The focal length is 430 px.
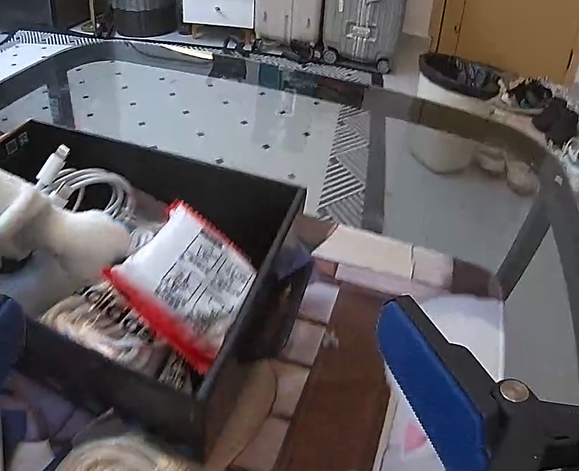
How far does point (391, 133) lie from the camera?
0.447 meters

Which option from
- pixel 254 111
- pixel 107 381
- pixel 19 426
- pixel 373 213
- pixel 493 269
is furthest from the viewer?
pixel 254 111

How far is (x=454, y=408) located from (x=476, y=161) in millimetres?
402

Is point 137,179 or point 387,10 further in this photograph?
point 387,10

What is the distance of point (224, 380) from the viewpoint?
0.141 metres

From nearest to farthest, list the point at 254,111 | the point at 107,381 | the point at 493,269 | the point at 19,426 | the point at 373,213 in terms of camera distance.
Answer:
the point at 107,381 → the point at 19,426 → the point at 493,269 → the point at 373,213 → the point at 254,111

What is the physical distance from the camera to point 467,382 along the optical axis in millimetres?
79

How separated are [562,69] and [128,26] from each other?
241.9 cm

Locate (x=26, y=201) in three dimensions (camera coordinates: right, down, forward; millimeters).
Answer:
(-109, -12, 156)

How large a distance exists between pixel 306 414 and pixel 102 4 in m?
2.467

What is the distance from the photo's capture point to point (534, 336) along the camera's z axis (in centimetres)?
24.9

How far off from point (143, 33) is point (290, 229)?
6.656ft

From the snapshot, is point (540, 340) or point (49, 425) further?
point (540, 340)

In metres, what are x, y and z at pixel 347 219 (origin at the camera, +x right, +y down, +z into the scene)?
(0.044, -0.012, 0.329)

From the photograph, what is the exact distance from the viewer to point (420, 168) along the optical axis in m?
0.396

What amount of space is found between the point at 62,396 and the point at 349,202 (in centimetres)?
25.1

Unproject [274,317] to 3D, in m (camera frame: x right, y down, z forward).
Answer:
(-0.006, 0.036, 0.186)

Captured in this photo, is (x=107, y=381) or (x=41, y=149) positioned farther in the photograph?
(x=41, y=149)

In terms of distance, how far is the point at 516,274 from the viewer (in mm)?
296

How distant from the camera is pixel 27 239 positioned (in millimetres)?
164

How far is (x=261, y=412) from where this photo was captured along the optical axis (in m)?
0.195

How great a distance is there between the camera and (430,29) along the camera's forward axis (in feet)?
6.740

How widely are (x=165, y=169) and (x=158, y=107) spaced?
25.1cm
